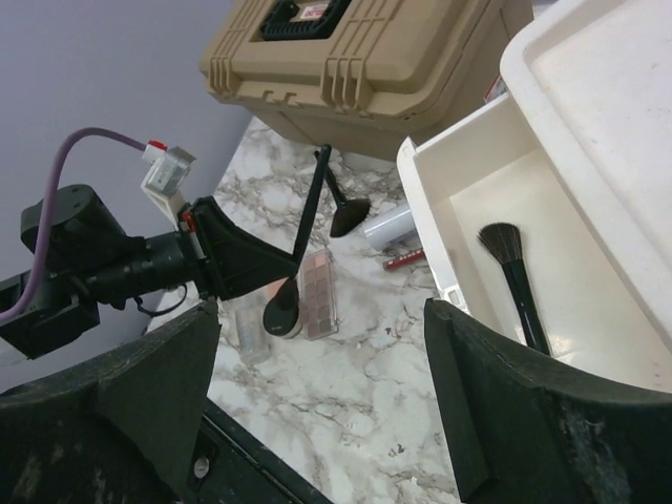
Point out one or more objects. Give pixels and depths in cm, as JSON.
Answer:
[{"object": "drawer brush", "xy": [515, 277], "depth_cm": 28.4}]

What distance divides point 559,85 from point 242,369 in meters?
0.56

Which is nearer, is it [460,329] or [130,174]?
[460,329]

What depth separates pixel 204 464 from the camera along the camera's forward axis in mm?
600

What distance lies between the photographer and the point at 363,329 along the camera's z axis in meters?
0.54

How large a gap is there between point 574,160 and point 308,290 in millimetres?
449

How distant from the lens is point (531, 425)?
0.221ft

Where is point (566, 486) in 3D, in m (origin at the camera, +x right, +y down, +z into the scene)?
(0.035, 0.036, 0.062)

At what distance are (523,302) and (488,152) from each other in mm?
117

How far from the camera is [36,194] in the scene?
684mm

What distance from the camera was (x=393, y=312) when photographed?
0.53 meters

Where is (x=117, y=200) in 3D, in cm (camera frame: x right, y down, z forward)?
(-42.4, -10.5, 78.0)

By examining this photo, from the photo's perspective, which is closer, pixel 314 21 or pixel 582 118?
pixel 582 118

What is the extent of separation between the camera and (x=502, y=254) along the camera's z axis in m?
0.29

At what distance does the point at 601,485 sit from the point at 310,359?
53.3 cm

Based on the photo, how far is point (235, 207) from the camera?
80.9 cm

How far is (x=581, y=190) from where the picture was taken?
8.01 inches

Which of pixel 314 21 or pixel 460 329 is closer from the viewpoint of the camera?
pixel 460 329
